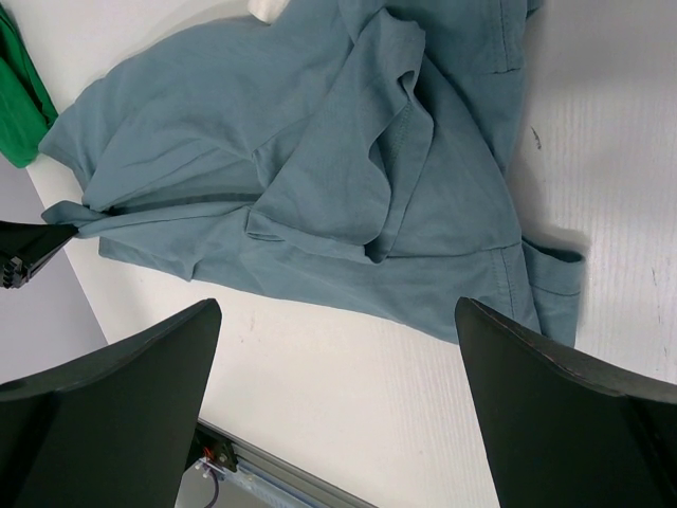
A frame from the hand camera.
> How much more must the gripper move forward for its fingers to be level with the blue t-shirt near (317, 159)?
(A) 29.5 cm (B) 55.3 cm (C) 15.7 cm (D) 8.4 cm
(C)
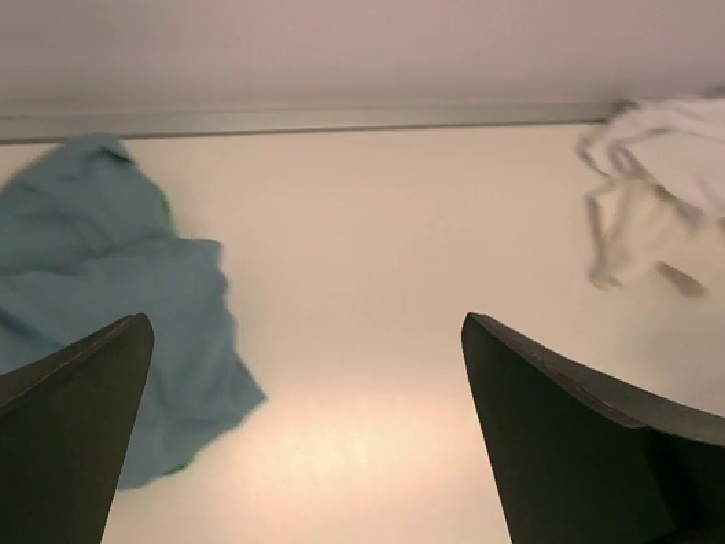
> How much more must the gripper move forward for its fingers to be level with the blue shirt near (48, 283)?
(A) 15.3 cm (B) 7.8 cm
(A)
